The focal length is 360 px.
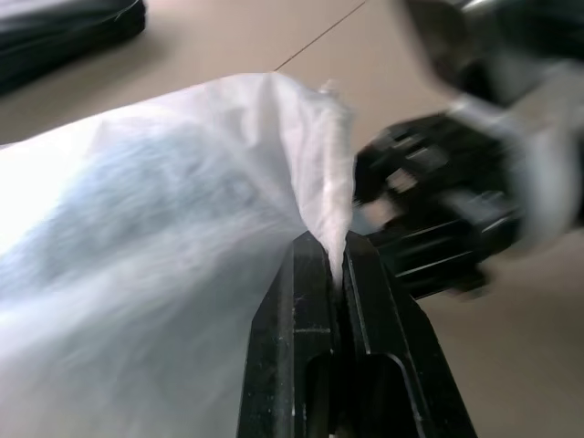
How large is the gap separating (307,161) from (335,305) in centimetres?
5.6

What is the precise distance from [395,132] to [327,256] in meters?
0.076

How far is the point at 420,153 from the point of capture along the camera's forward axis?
124 mm

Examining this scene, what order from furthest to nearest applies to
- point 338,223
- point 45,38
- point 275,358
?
point 45,38 → point 338,223 → point 275,358

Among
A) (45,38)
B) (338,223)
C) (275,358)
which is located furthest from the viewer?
(45,38)

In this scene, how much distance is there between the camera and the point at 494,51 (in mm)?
92

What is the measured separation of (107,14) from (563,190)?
36.3cm

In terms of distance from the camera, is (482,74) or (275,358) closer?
(275,358)

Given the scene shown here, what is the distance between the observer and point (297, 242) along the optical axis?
0.081 meters

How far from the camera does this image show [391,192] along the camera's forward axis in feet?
0.455

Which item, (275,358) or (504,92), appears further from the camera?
(504,92)

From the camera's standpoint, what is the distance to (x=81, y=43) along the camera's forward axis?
0.305 m

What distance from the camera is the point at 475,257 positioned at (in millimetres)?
117

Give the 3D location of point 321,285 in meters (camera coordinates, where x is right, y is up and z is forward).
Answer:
(0.006, -0.012, 0.069)

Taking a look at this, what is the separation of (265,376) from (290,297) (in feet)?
0.050

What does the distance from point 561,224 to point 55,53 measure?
1.190 ft

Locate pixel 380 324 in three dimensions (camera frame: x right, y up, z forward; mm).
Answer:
(15, -18, 62)

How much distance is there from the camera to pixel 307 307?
0.213 feet

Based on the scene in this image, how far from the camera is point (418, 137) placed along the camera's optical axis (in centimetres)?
12.8

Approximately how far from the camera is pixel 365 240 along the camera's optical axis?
84 millimetres

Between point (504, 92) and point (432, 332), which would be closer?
point (432, 332)

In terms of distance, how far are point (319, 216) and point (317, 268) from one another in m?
0.027

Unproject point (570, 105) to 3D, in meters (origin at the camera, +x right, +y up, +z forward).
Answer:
(0.078, 0.032, 0.099)
